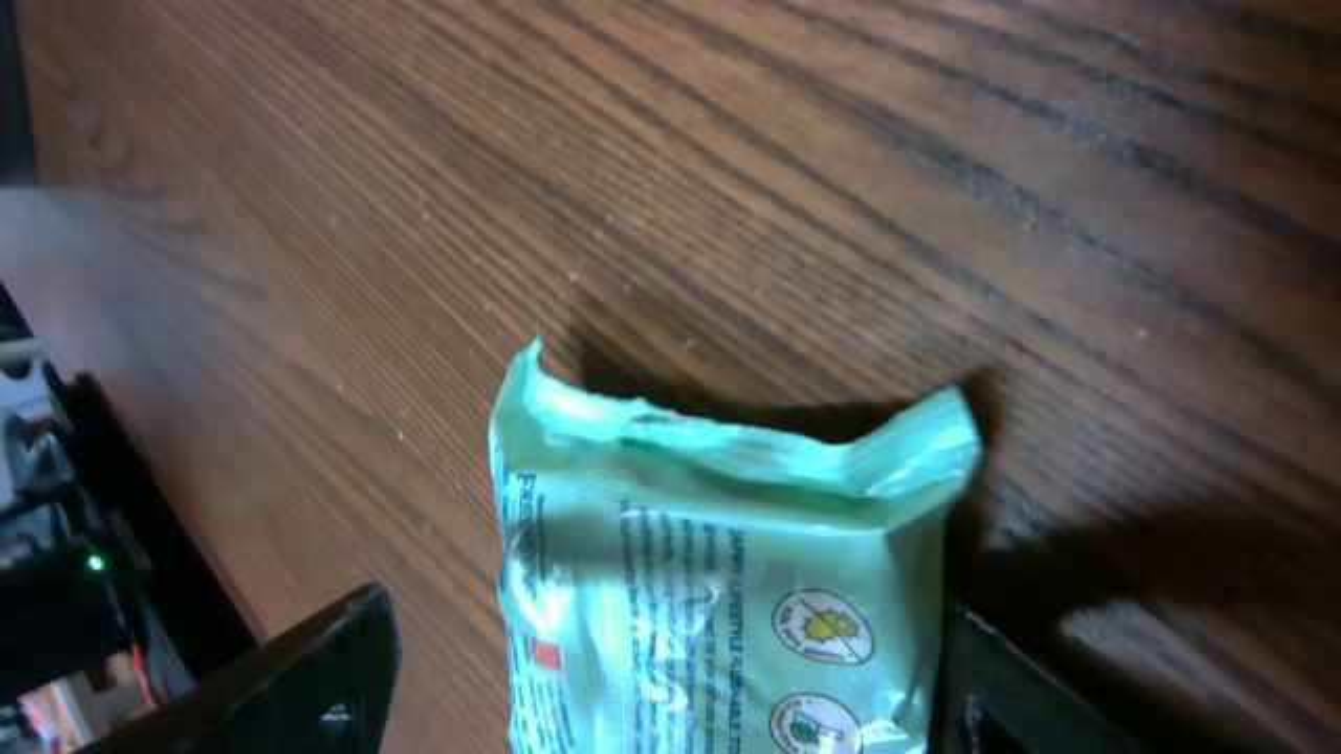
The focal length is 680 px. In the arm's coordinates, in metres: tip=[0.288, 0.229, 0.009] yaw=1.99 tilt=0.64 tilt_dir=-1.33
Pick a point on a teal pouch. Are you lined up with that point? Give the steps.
Teal pouch: at (719, 583)
Going straight down, the gripper lands at: (663, 623)
Offset right in the picture ≈ 0.007 m
Offset up in the picture ≈ 0.008 m
Picture right, in the arm's axes = (cos(yaw), sin(yaw)) = (cos(1.99), sin(1.99)) = (-0.407, 0.913)
Picture up, in the arm's axes = (-sin(yaw), cos(yaw)) = (-0.913, -0.407)
Move = offset right * picture right + offset up * picture up = 0.007 * (-0.407, 0.913) + 0.008 * (-0.913, -0.407) = (-0.010, 0.003) m
Goal = tip + move = (0.288, 0.229) + (-0.010, 0.003) = (0.278, 0.232) m
Distance to move = sqrt((-0.010)^2 + 0.003^2) = 0.010 m
Lined up (within 0.02 m)? 0.010 < 0.02, so yes
